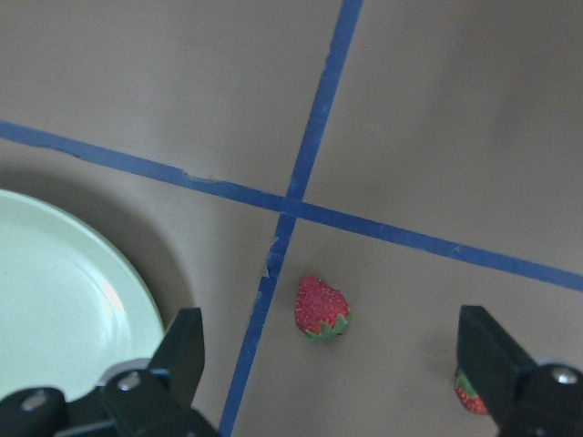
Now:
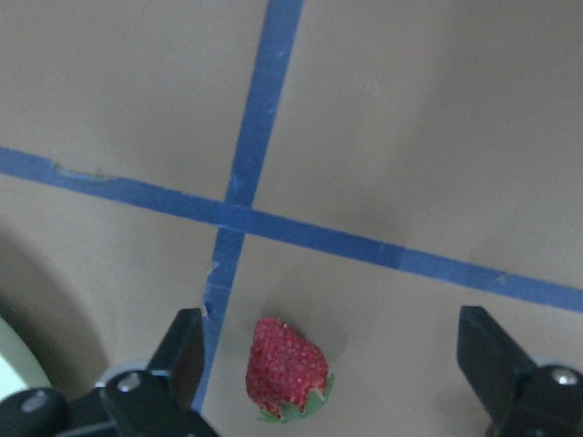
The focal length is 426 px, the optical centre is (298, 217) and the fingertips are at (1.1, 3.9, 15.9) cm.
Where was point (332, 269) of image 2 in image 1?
[350, 241]
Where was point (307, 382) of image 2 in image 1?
[336, 310]
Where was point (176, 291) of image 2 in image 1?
[248, 258]
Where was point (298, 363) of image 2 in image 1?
[330, 299]
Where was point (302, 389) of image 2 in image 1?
[333, 314]
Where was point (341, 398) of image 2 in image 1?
[354, 337]
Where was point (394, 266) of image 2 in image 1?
[390, 240]
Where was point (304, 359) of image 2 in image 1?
[333, 297]
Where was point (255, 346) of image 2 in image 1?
[301, 291]
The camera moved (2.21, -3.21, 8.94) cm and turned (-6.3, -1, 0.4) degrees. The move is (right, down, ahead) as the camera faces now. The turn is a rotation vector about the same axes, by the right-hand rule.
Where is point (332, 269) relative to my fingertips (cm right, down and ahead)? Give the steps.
In image 1: (350, 241)
Lens distortion: small
With the camera's turn undone = (350, 241) rotated by (6.3, 1, -0.4) degrees = (358, 194)
Disparity in y = 194 - 269 = -75 px
Pixels from centre = 194 - 217 = -23 px
Depth = (focal length * move down - pixels from centre * move ahead) / disparity = (426 * (-3.21) - (-23) * 8.94) / (-75) = (-1367.46 - (-205.62)) / (-75) = -1161.84 / (-75) = 15.5 cm
Right of the camera = (x - centre x) * depth / focal length = (332 - 298) * 15.5 / 426 = 1.2 cm
Down from the camera = (y - centre y) * depth / focal length = (269 - 217) * 15.5 / 426 = 1.9 cm
From the fingertips = (right, down, depth) - fingertips = (1.2, 1.9, 15.5) - (1.1, 3.9, 15.9) = (0.1, -2.0, -0.4) cm
Between the fingers? no
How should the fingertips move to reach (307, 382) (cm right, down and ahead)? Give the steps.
In image 1: (336, 310)
Lens distortion: small
With the camera's turn undone = (336, 310) rotated by (6.3, 1, -0.4) degrees = (343, 262)
Disparity in y = 262 - 382 = -120 px
Pixels from centre = 262 - 217 = 45 px
Depth = (focal length * move down - pixels from centre * move ahead) / disparity = (426 * (-3.21) - 45 * 8.94) / (-120) = (-1367.46 - 402.3) / (-120) = -1769.76 / (-120) = 14.7 cm
Right of the camera = (x - centre x) * depth / focal length = (307 - 298) * 14.7 / 426 = 0.3 cm
Down from the camera = (y - centre y) * depth / focal length = (382 - 217) * 14.7 / 426 = 5.7 cm
From the fingertips = (right, down, depth) - fingertips = (0.3, 5.7, 14.7) - (1.1, 3.9, 15.9) = (-0.8, 1.8, -1.2) cm
Between the fingers? maybe
